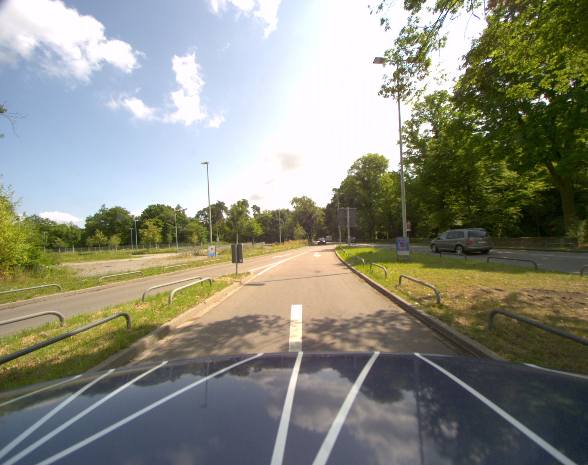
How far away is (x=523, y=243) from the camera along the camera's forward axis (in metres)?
16.9

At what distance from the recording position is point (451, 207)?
26.9m

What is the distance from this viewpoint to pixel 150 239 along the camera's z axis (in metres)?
45.6

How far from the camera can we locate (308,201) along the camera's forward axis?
70725 mm

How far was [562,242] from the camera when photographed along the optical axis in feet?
50.7

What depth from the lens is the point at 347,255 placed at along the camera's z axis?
1694cm

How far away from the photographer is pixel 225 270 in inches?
514

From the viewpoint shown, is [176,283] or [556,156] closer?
[176,283]

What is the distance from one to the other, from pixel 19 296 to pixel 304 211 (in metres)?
56.0

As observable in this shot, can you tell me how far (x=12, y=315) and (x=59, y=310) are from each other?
1.13m

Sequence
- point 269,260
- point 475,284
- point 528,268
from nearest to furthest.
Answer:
point 475,284, point 528,268, point 269,260

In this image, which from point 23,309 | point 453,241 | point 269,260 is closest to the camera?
point 23,309

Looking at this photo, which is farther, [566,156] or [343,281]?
[566,156]

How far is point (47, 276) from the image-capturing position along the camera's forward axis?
38.6 ft

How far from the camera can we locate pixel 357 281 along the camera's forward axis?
27.2 feet

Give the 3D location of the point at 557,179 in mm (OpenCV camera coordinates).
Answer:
(21489, -4310, 17810)

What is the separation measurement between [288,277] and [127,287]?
22.5 feet

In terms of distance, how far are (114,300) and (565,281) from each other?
13321 mm

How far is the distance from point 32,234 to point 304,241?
44915 millimetres

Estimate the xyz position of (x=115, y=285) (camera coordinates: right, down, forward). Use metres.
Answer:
(-7.48, 2.24, 9.71)

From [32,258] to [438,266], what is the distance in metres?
20.7

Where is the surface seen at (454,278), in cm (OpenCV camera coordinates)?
(511, 145, 694)

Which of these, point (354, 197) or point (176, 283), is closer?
point (176, 283)
